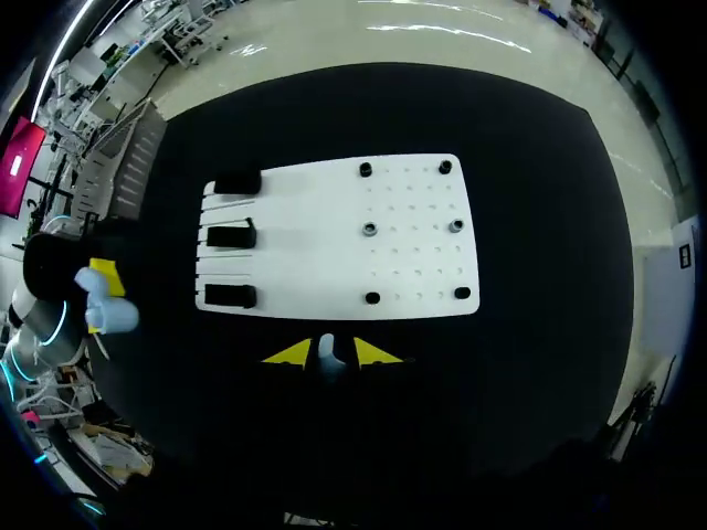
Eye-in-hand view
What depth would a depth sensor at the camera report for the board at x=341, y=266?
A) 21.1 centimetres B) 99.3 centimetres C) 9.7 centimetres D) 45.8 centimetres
A
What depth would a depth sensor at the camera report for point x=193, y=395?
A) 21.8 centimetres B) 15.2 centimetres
A
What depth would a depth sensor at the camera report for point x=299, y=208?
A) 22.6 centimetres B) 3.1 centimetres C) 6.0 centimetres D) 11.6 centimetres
A
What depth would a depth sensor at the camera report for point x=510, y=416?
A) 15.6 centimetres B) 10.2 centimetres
A
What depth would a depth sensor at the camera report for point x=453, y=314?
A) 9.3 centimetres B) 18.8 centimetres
B
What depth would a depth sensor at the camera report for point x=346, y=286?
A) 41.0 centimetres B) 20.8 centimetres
B
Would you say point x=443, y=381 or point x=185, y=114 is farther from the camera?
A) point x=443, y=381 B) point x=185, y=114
B
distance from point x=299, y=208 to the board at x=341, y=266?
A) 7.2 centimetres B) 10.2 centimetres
A
